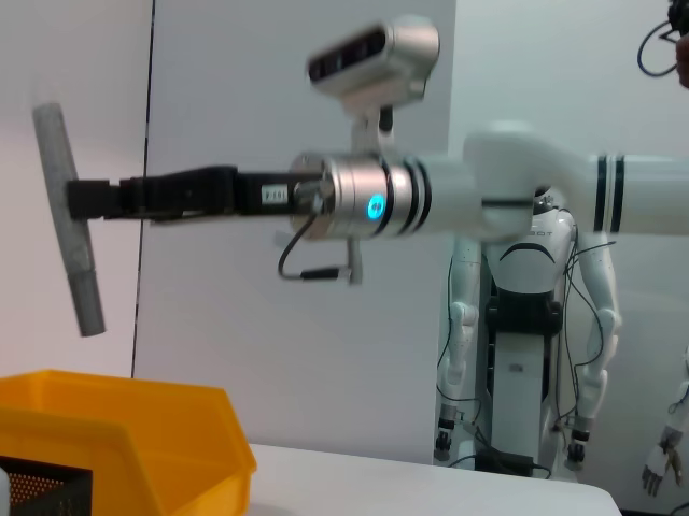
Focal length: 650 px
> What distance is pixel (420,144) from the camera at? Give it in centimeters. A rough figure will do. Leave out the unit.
81
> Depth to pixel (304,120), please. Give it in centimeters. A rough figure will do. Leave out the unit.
83
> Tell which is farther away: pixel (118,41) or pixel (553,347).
pixel (553,347)
